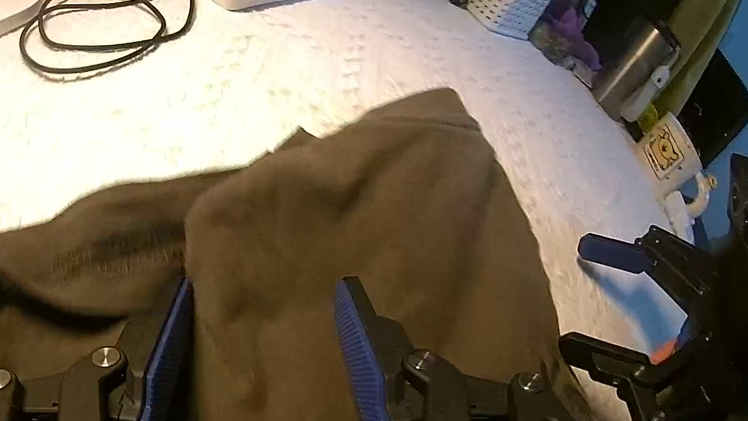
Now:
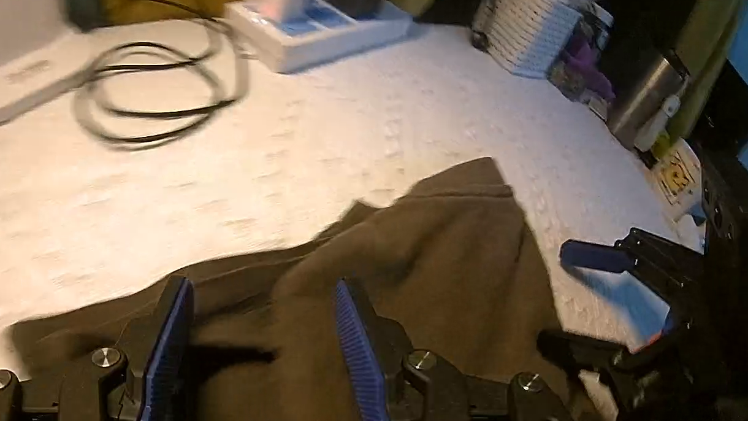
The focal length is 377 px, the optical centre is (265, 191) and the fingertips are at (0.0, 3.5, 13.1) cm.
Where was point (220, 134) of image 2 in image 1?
[160, 65]
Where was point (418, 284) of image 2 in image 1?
[368, 215]
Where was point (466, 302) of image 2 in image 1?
[427, 239]
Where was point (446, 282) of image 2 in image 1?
[401, 215]
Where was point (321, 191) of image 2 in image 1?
[263, 121]
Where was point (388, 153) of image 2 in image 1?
[344, 89]
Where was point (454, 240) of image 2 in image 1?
[405, 171]
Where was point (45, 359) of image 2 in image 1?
out of view
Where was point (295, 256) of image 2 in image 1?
[223, 179]
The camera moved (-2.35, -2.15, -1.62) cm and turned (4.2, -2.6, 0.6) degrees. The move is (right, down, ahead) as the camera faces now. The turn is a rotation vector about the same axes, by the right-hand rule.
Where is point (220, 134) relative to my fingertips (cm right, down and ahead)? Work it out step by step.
Match in image 1: (160, 65)
Lens distortion: too large to triangulate
Depth ≈ 21.8 cm
Right of the camera = (x − centre x) × depth / focal length = (220 − 265) × 21.8 / 377 = -2.6 cm
Down from the camera = (y − centre y) × depth / focal length = (134 − 191) × 21.8 / 377 = -3.3 cm
Offset = (right, down, depth) − fingertips = (-2.6, -3.3, 21.8) − (0.0, 3.5, 13.1) = (-2.6, -6.8, 8.7) cm
Between the fingers? no
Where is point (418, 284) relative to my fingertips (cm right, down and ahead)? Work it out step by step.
Match in image 1: (368, 215)
Lens distortion: too large to triangulate
Depth ≈ 14.8 cm
Right of the camera ≈ 6.5 cm
Down from the camera ≈ 4.0 cm
Offset = (right, down, depth) − fingertips = (6.5, 4.0, 14.8) − (0.0, 3.5, 13.1) = (6.5, 0.5, 1.7) cm
Between the fingers? no
